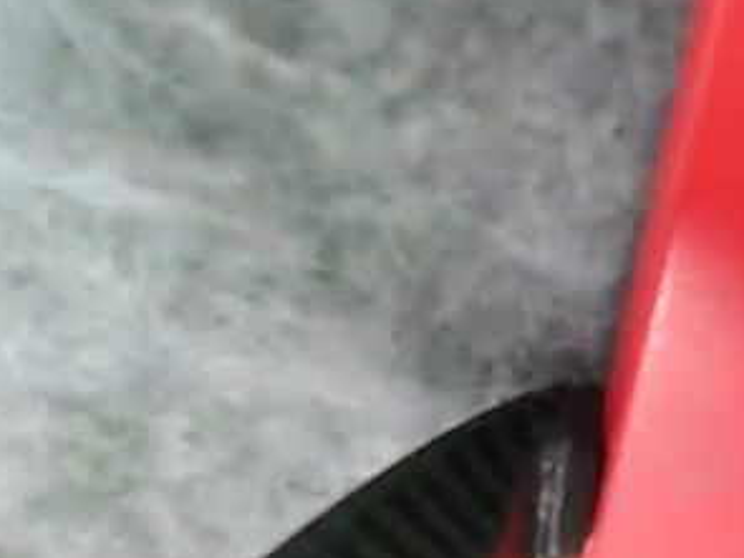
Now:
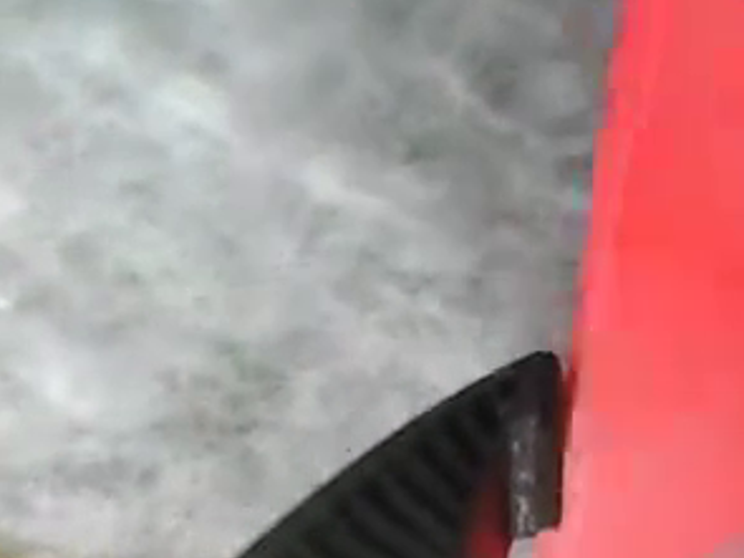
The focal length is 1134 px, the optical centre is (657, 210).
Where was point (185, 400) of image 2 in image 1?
[36, 472]
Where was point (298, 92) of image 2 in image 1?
[38, 79]
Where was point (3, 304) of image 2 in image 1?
out of view
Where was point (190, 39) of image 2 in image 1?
out of view
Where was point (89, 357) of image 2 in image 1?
out of view
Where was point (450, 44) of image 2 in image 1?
out of view
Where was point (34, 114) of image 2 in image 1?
out of view
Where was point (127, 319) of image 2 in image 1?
out of view
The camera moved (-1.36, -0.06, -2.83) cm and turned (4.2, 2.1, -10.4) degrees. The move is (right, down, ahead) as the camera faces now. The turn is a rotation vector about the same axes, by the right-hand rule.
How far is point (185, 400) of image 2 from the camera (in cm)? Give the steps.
Match in image 1: (36, 472)
Lens distortion: small
Corrected for the turn = (36, 472) rotated by (-4.2, -2.1, 10.4) degrees = (-76, 442)
Shift in x = -76 − 185 = -261 px
Pixels from centre = -76 − 657 = -733 px
Depth = (focal length × move right − pixels from centre × move ahead) ÷ shift = (1134 × (-1.36) − (-733) × (-2.83)) ÷ (-261) = (-1542.24 − 2074.39) ÷ (-261) = -3616.63 ÷ (-261) = 13.9 cm
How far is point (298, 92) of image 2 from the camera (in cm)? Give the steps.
Match in image 1: (38, 79)
Lens distortion: small
Corrected for the turn = (38, 79) rotated by (-4.2, -2.1, 10.4) degrees = (16, 46)
Shift in x = 16 − 298 = -282 px
Pixels from centre = 16 − 657 = -641 px
Depth = (focal length × move right − pixels from centre × move ahead) ÷ shift = (1134 × (-1.36) − (-641) × (-2.83)) ÷ (-282) = (-1542.24 − 1814.03) ÷ (-282) = -3356.27 ÷ (-282) = 11.9 cm
